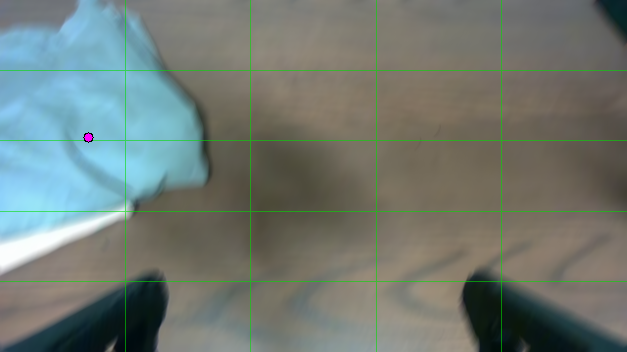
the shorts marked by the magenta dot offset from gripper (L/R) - left: 23 centimeters
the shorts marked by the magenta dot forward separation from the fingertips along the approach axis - 23 centimeters
